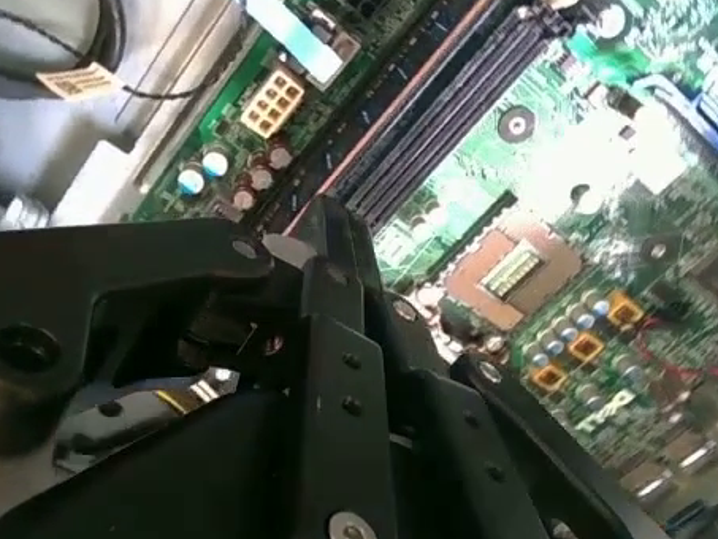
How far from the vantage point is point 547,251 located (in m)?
0.226

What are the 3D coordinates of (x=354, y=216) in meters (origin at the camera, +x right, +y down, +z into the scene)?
(-0.001, -0.013, 0.155)

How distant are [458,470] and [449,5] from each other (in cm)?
12.9

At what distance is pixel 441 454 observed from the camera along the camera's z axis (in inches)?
3.33

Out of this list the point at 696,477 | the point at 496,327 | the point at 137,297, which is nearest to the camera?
the point at 137,297

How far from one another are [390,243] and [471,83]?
0.197ft

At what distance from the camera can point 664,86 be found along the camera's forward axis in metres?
0.185

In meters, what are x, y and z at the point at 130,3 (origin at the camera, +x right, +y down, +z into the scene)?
(-0.070, -0.082, 0.184)

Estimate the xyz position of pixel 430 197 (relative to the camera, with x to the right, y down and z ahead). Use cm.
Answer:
(2.4, -2.4, 21.2)

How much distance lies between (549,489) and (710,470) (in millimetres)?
202

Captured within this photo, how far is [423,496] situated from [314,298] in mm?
38

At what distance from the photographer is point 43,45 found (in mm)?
188

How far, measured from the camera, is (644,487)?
28.8 centimetres

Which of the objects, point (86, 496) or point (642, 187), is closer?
point (86, 496)

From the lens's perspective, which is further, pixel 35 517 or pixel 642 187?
pixel 642 187

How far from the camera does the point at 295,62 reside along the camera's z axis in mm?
175

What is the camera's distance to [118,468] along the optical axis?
66mm

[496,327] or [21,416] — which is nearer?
[21,416]

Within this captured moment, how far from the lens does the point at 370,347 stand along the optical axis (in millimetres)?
97

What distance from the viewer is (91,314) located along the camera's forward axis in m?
0.076

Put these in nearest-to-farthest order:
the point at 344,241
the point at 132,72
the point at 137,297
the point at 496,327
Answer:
the point at 137,297
the point at 344,241
the point at 132,72
the point at 496,327

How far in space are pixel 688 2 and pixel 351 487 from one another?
0.610ft

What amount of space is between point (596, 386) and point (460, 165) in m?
0.116
